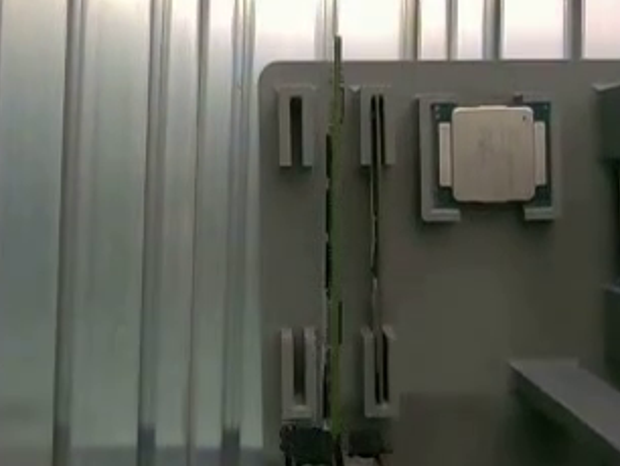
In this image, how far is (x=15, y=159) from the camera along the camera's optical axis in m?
0.371

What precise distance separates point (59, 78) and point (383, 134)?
6.10 inches

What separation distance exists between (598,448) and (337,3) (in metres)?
0.223

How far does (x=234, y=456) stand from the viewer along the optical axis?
0.385 meters

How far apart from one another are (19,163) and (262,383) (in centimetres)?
15.4

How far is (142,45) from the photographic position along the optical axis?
0.371m

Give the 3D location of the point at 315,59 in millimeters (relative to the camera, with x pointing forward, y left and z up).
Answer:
(375, -2, 83)

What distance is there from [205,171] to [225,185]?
0.46 inches

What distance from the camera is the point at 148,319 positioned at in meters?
0.379

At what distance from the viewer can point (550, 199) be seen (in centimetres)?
36.7

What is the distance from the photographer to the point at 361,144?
35.0cm

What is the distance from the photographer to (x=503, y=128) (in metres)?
0.361

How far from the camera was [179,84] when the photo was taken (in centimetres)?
37.4

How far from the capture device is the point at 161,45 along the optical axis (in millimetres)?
375

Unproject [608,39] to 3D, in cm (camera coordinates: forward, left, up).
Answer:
(38.1, -14.5, 9.4)

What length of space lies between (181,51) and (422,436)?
0.213 meters

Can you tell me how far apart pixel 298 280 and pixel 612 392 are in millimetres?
141

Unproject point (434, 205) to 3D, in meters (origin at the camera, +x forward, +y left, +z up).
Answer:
(0.364, -0.056, 0.013)
